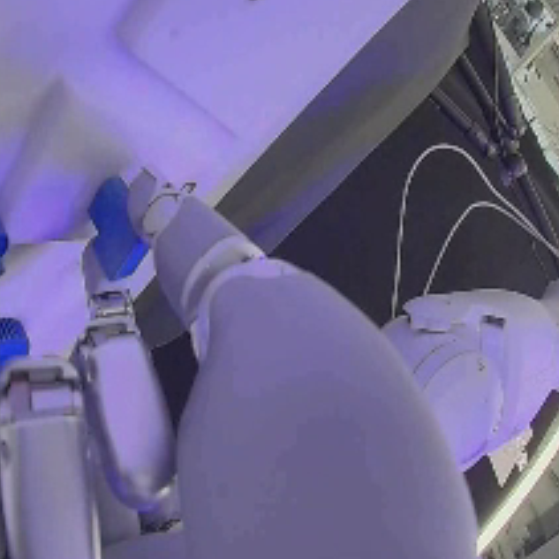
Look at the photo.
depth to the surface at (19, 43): 6.3 centimetres
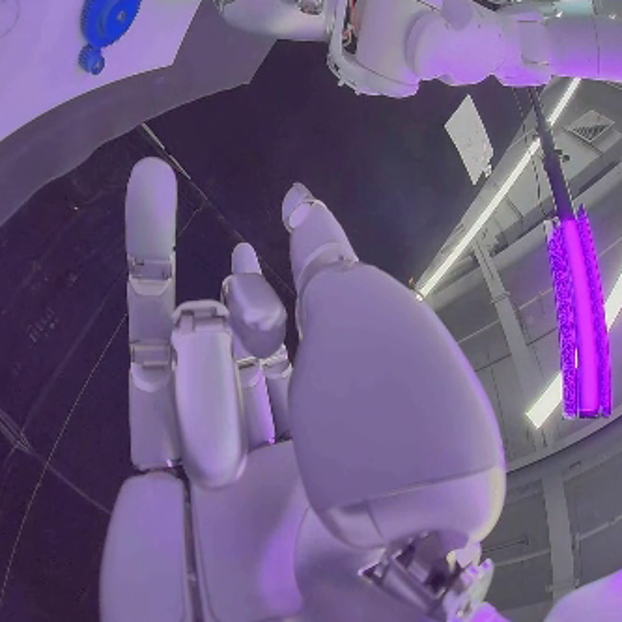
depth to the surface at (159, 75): 26.4 centimetres
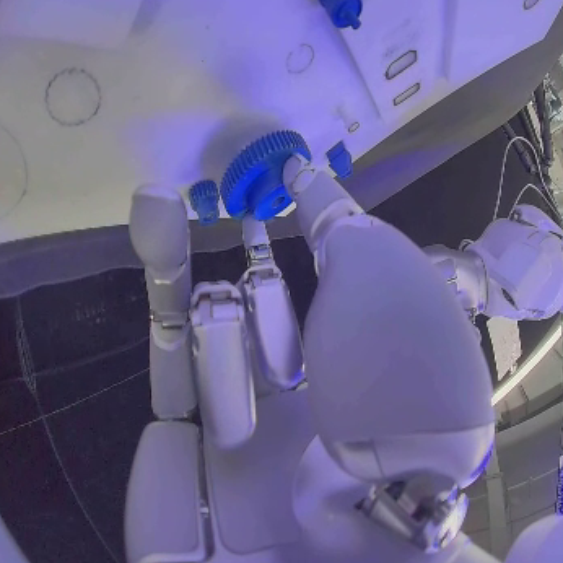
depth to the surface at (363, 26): 7.1 centimetres
